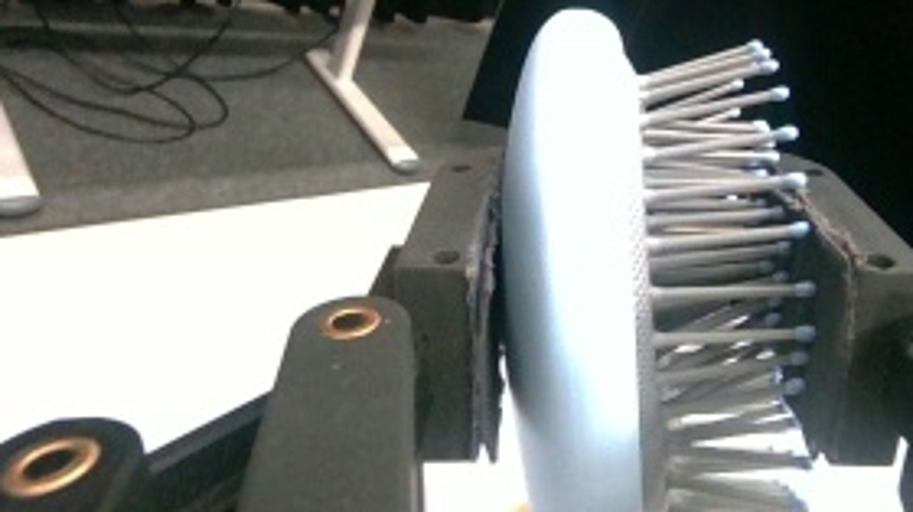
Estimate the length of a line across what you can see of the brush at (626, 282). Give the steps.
True size ~ 3.9 cm
Edge pixels: (507, 282), (807, 282)
Size in pixels = 807 - 507 = 300 px
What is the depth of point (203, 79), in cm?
156.3
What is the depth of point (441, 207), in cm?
9.6
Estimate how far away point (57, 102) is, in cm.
132.0
